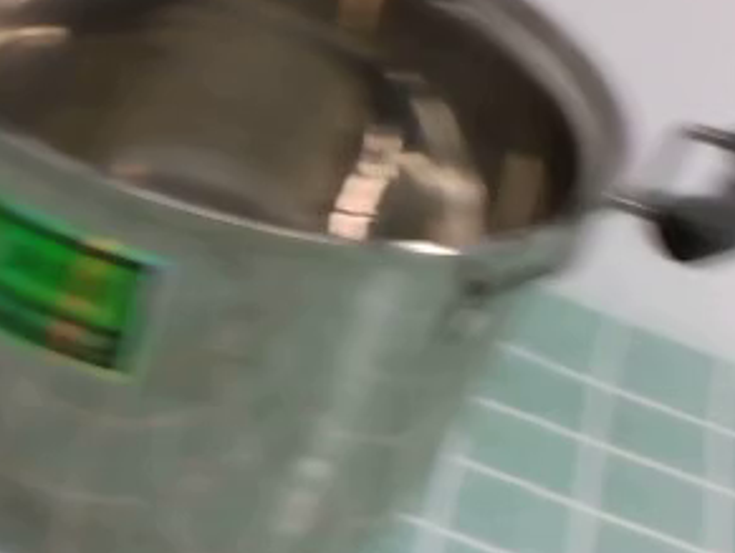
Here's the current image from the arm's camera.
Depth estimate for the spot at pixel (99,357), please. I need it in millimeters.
366
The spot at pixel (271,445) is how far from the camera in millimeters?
391
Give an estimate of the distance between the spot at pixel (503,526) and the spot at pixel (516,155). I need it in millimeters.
116
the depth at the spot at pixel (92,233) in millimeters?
346
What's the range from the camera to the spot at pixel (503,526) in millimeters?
481
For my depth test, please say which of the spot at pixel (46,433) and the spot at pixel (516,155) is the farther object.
spot at pixel (516,155)
